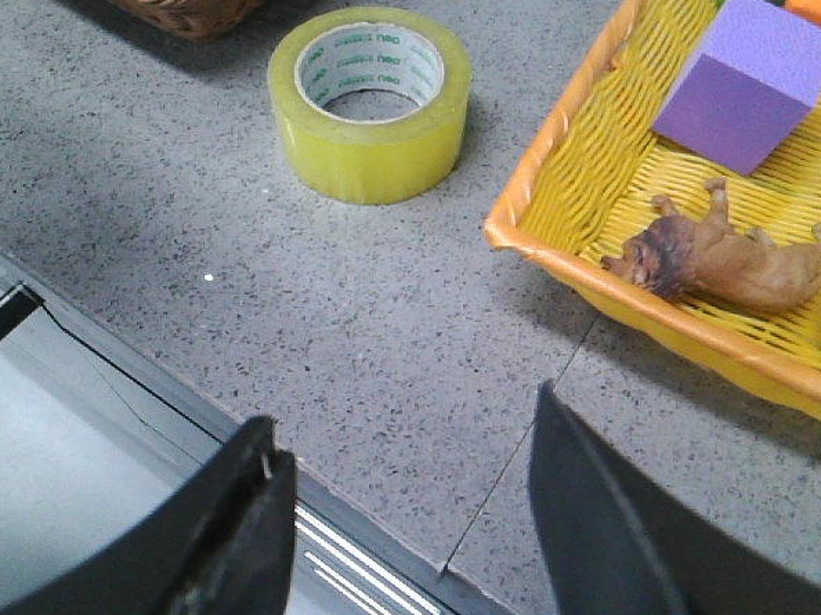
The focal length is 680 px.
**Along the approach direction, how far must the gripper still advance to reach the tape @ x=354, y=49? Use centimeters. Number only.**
32.7

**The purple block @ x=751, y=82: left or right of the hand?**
right

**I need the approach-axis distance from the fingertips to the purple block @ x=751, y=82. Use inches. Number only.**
9.9

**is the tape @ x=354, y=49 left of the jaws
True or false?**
True.

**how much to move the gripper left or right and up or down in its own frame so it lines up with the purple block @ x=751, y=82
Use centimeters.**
right: 17.0 and up: 4.1

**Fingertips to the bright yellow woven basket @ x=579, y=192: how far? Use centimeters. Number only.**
24.9

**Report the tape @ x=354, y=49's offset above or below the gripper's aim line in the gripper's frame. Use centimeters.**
up: 5.4

